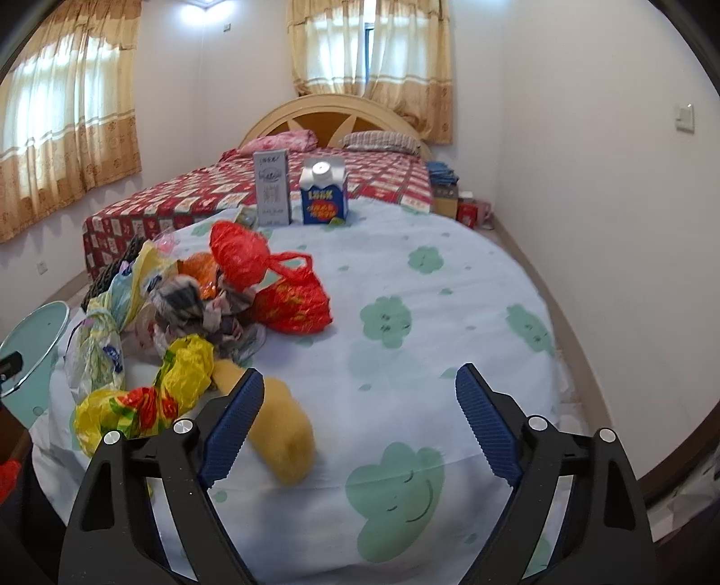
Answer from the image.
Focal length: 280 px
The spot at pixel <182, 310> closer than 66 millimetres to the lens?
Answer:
No
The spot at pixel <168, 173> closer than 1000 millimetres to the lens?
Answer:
No
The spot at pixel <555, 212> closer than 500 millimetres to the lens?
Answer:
No
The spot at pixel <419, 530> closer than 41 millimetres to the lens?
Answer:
No
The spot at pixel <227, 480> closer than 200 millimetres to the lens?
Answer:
Yes
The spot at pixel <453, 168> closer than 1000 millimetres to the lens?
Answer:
No
